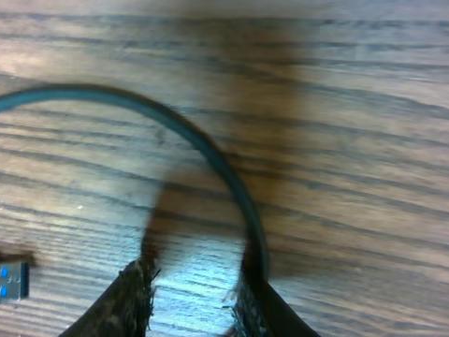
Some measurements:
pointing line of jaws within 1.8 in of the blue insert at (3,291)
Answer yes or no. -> no
